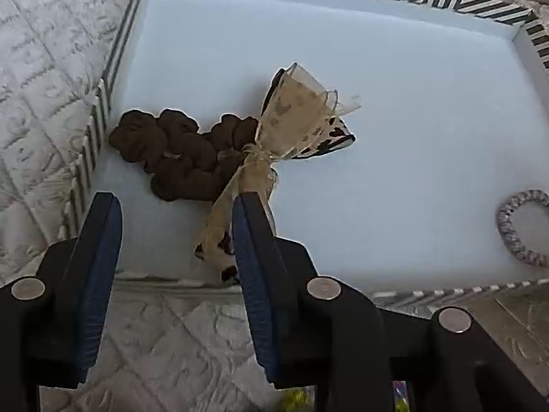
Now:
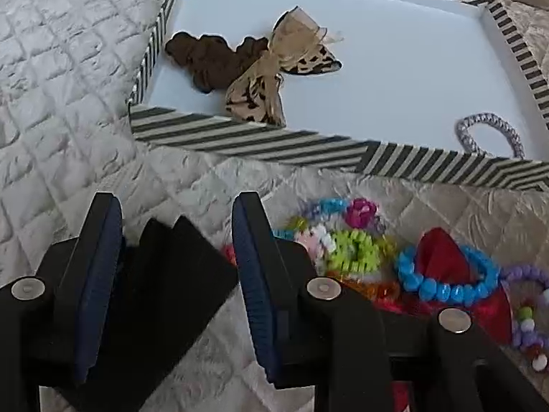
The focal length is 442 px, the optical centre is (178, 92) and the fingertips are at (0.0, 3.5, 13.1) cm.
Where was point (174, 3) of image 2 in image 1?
[125, 53]
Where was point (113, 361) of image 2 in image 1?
out of view
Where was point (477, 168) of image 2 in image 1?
[525, 290]
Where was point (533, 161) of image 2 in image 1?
out of view
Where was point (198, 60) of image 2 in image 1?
[155, 161]
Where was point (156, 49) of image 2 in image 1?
[99, 133]
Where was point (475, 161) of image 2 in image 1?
[523, 287]
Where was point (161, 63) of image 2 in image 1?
[106, 156]
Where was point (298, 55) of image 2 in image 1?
[299, 143]
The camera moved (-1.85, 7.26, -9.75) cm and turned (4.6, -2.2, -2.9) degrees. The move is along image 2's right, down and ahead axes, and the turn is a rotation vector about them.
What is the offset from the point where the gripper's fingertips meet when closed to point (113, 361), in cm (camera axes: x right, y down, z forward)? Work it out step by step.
Same point in image 1: out of view, so can't triangulate
Depth ≈ 15.9 cm
Right of the camera ≈ -2.7 cm
Down from the camera ≈ 11.3 cm
From the fingertips = (right, down, depth) − fingertips = (-2.7, 11.3, 15.9) − (0.0, 3.5, 13.1) = (-2.7, 7.8, 2.8) cm
Is that point where the fingertips would close? no
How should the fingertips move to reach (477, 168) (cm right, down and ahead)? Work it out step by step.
Same point in image 1: (525, 290)
Lens distortion: too large to triangulate
Depth ≈ 23.9 cm
Right of the camera ≈ 19.6 cm
Down from the camera ≈ 5.0 cm
From the fingertips = (right, down, depth) − fingertips = (19.6, 5.0, 23.9) − (0.0, 3.5, 13.1) = (19.6, 1.5, 10.8) cm
Is that point where the fingertips would close? no
